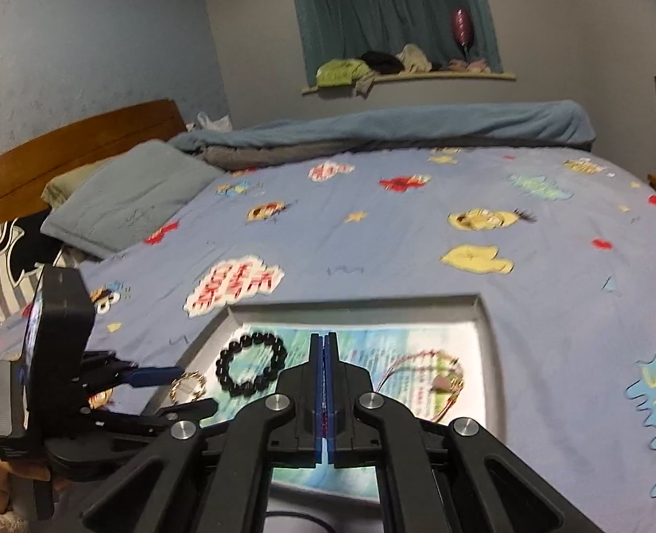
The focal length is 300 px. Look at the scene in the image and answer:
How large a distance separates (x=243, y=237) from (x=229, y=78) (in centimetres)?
215.1

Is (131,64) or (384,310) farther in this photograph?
(131,64)

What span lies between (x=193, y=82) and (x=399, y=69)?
1.515 m

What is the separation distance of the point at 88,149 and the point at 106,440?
1432 mm

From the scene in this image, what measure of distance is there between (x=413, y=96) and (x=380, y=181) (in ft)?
5.158

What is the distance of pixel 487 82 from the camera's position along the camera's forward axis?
1617mm

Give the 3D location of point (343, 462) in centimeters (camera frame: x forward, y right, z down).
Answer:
(6.7, 0.5, 5.2)

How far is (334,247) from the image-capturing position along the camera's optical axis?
1.590ft

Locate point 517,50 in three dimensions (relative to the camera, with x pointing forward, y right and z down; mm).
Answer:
(1387, 1378, -1554)

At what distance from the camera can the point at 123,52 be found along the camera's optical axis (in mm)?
1080

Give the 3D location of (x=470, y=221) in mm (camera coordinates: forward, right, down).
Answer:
(460, 241, -76)

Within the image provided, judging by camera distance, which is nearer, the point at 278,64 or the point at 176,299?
the point at 176,299

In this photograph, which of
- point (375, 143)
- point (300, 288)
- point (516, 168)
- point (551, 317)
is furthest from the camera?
point (375, 143)

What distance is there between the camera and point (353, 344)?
29.1 centimetres

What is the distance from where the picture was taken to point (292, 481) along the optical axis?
175 mm

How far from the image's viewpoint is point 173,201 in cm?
88.8

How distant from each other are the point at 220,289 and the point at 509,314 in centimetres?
39.4

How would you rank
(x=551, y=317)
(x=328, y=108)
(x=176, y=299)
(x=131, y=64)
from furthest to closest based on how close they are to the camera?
(x=328, y=108)
(x=131, y=64)
(x=176, y=299)
(x=551, y=317)

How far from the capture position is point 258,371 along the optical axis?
0.288m

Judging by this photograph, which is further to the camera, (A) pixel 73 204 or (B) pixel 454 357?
(A) pixel 73 204

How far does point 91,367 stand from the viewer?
0.177m

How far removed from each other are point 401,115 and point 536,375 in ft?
3.419

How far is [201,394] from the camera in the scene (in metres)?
0.267
